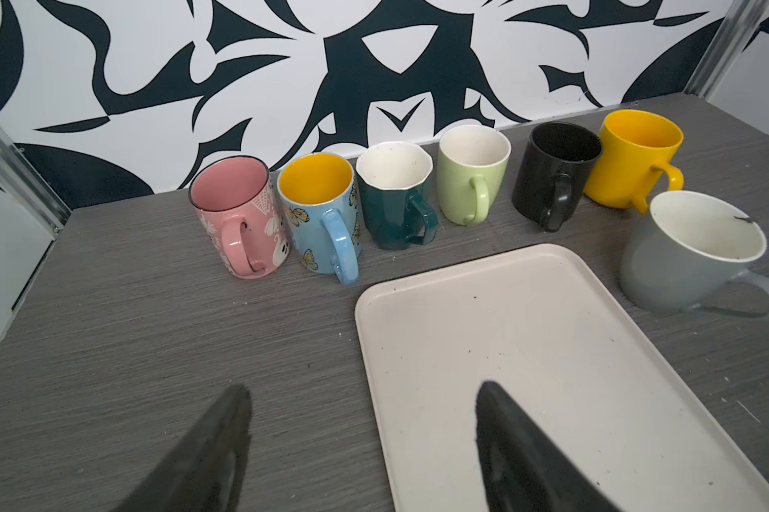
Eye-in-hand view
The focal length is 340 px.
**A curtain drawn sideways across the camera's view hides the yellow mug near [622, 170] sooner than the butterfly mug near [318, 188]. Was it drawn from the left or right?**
right

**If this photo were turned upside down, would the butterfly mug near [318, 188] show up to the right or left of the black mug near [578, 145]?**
right

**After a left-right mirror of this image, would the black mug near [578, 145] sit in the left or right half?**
left

